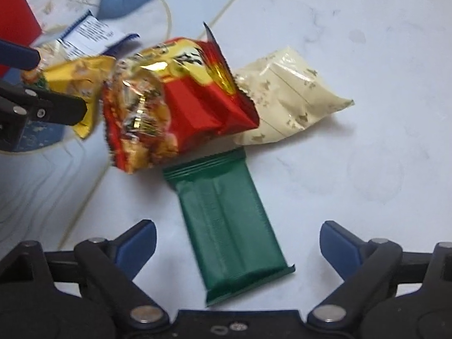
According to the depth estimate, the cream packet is 7.7 in from the camera.
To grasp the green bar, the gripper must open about 1.9 in.
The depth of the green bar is 6.9 in.
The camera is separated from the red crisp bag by 6.8 in.
